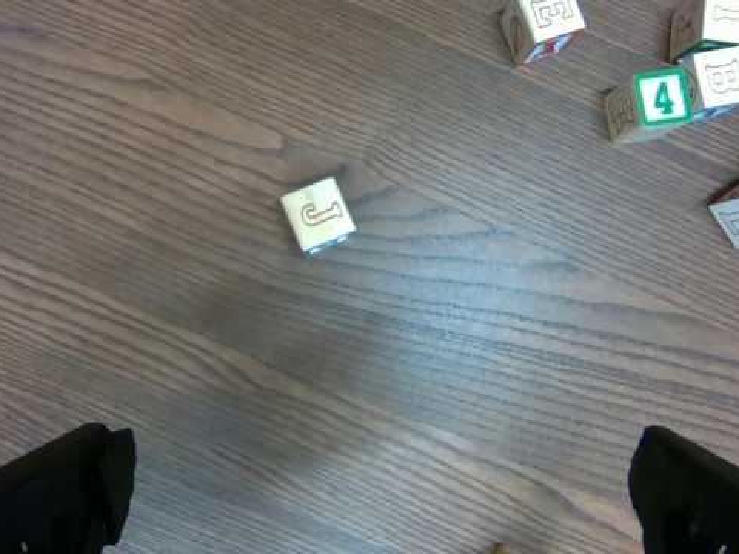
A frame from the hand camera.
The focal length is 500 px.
How far is it, along the gripper's heading, from the fingertips to the pale wooden cube at [316, 208], in cm? Don't use digits.
Seventeen centimetres.

The gripper must shift which way to line up with the pale wooden cube at [316, 208], left or right?
Left.

